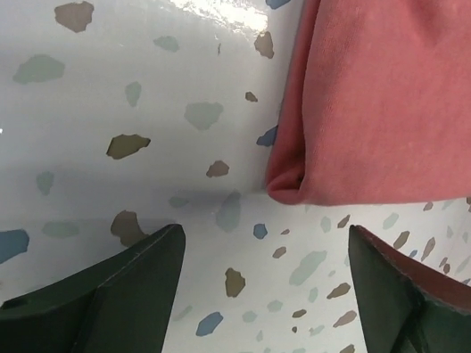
Measured against the claw, the cloth @ (424, 95) lies right.
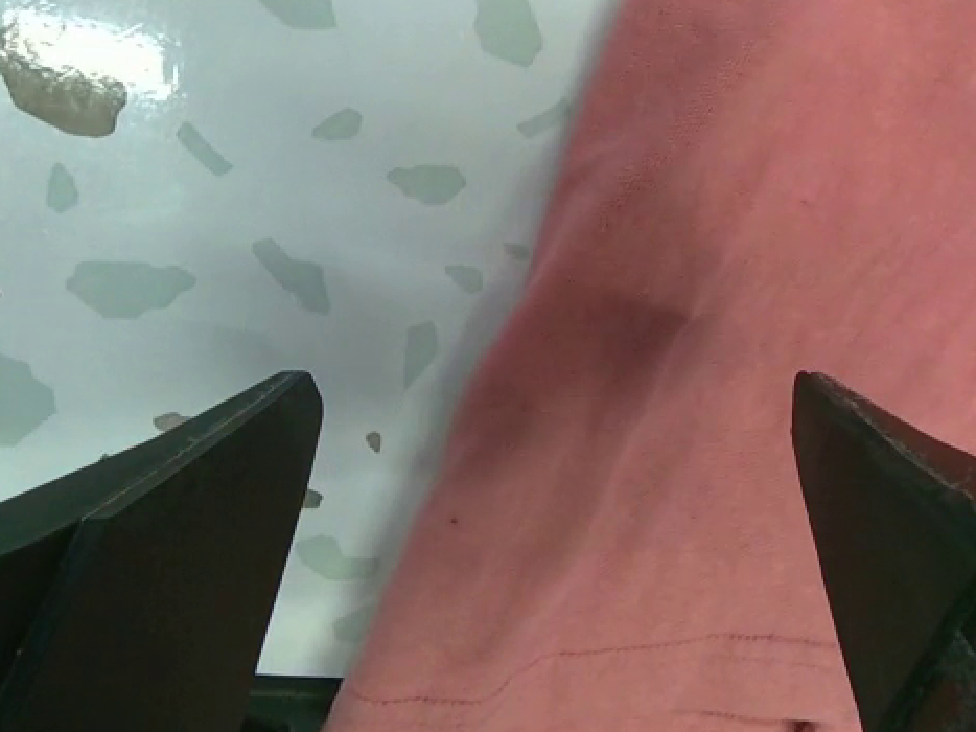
Measured against the claw, the cloth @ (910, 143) lies right.
